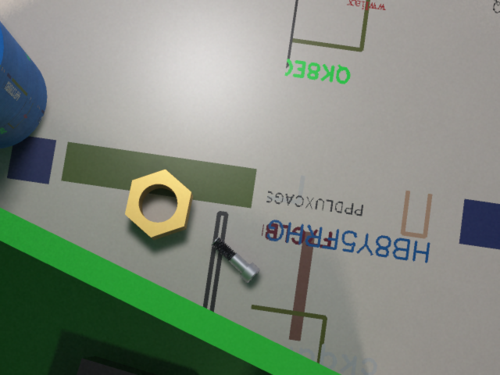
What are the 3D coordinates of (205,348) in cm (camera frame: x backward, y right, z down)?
(-67.2, -2.9, 10.3)

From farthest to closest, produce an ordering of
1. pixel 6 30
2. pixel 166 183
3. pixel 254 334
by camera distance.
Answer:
pixel 166 183
pixel 6 30
pixel 254 334

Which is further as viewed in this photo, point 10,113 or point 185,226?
point 185,226

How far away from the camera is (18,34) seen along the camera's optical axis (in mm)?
704

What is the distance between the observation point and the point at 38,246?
0.464 m

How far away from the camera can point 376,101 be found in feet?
2.286

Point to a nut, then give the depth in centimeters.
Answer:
(150, 185), 66.9 centimeters

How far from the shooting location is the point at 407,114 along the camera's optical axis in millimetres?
696

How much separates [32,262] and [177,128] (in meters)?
0.129

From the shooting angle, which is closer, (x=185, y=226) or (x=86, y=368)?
(x=86, y=368)

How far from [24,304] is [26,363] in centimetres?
3.8

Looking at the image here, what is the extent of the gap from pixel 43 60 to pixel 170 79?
0.283ft

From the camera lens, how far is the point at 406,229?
68.5 cm

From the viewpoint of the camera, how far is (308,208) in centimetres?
68.7

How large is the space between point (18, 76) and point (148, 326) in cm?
18.0

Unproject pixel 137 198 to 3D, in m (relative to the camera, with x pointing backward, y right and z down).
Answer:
(-0.668, -0.071, 0.007)

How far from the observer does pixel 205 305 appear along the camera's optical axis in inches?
26.72

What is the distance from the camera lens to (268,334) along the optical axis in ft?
2.218
